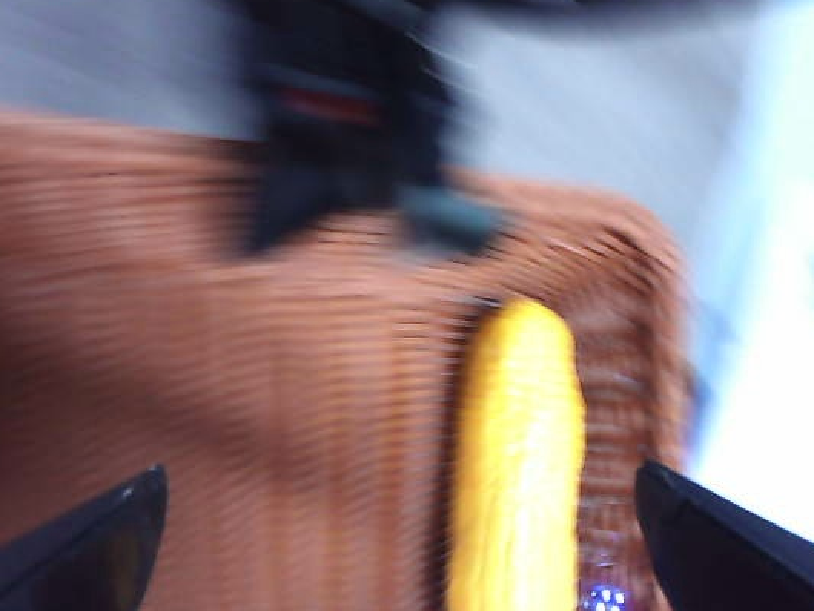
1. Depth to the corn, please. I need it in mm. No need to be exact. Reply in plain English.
About 266mm from the camera.
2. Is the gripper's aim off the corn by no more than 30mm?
no
